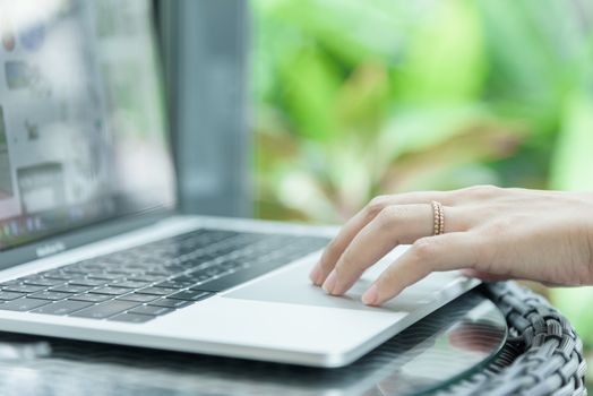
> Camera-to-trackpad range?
731mm
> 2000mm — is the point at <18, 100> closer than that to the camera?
Yes
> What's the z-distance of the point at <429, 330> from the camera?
701mm
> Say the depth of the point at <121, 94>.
951mm
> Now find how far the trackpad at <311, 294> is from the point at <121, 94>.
274mm
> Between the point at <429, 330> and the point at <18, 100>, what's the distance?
281mm
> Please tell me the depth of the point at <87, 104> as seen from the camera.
910mm
